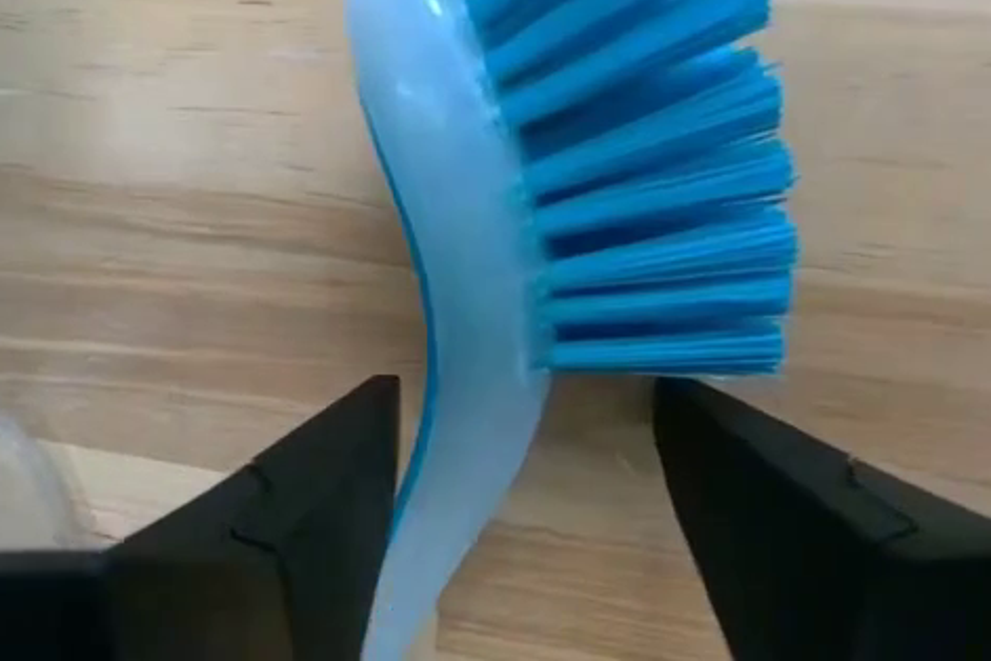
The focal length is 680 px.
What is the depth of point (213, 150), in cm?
10.7
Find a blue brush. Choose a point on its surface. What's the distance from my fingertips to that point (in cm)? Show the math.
Where the fingertips would meet: pixel (539, 397), depth ~ 10.9 cm
Blue brush: pixel (571, 106), depth ~ 8.2 cm
Forward = object depth - fingertip depth = 8.2 - 10.9 = -2.7 cm
Right of the fingertips ~ 0.1 cm
Down from the fingertips ~ -4.0 cm
Straight-line distance = sqrt(forward**2 + right**2 + down**2) = sqrt((-2.7)**2 + 0.1**2 + (-4.0)**2) = 4.8 cm
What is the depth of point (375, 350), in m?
0.112
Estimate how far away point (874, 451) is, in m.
0.102
